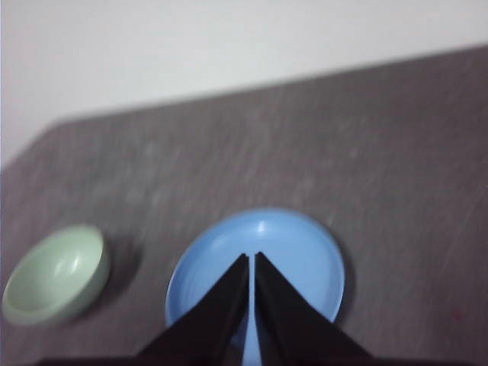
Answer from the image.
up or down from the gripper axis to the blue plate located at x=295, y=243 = Down.
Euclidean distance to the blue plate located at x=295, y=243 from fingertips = 30.5 centimeters.
